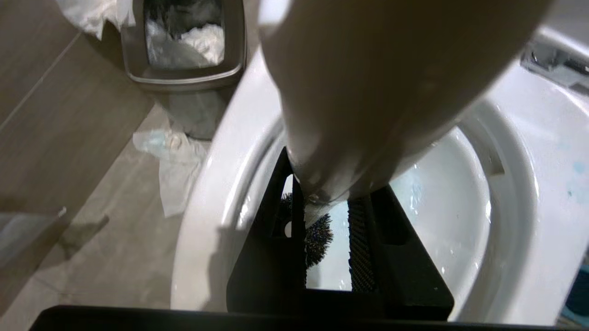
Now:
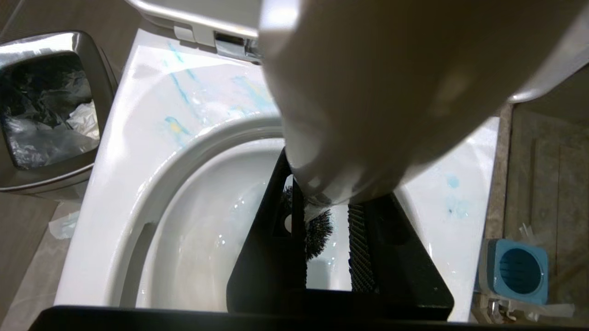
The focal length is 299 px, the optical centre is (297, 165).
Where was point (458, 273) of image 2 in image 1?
[565, 254]
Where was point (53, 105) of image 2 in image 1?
[173, 22]
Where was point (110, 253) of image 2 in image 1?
[250, 146]
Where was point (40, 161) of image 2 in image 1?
[166, 64]
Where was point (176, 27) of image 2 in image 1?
out of view
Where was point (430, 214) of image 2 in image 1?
[549, 192]
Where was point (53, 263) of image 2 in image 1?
[129, 170]
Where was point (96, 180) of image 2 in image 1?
[249, 79]
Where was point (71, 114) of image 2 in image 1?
[183, 35]
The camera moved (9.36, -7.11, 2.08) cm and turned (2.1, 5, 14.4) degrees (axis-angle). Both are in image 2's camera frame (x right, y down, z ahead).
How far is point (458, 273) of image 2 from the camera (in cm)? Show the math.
Same point in image 1: (565, 254)
Lens distortion: small
With the camera's turn undone = (565, 254) rotated by (-2.1, -5, -14.4) degrees = (537, 197)
Shift in x = 537 - 458 = 79 px
Pixels from centre = 537 - 297 = 240 px
Depth = (focal length · move right - pixels from centre · move ahead) / shift = (299 · 9.36 - 240 · 2.08) / 79 = (2798.64 - 499.2) / 79 = 2299.44 / 79 = 29.1 cm
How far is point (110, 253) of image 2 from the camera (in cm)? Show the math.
Same point in image 1: (250, 146)
Lens distortion: small
With the camera's turn undone = (250, 146) rotated by (-2.1, -5, -14.4) degrees = (221, 172)
Shift in x = 221 - 110 = 111 px
Pixels from centre = 221 - 297 = -76 px
Depth = (focal length · move right - pixels from centre · move ahead) / shift = (299 · 9.36 - (-76) · 2.08) / 111 = (2798.64 - (-158.08)) / 111 = 2956.72 / 111 = 26.6 cm
